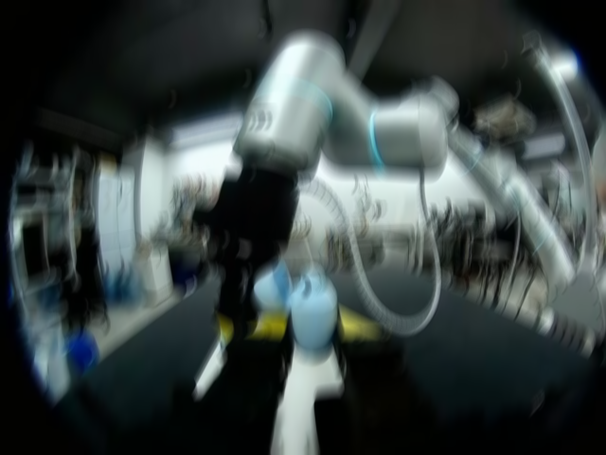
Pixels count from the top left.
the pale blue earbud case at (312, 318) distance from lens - 98 millimetres
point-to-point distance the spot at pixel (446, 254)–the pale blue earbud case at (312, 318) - 3939 millimetres
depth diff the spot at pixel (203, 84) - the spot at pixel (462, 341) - 1804 millimetres
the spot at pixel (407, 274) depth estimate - 559 millimetres
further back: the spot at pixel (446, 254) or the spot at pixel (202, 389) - The spot at pixel (446, 254)
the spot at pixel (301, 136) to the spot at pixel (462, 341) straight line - 332 millimetres
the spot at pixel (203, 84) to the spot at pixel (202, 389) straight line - 3548 millimetres
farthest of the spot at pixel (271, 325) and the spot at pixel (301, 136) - The spot at pixel (301, 136)
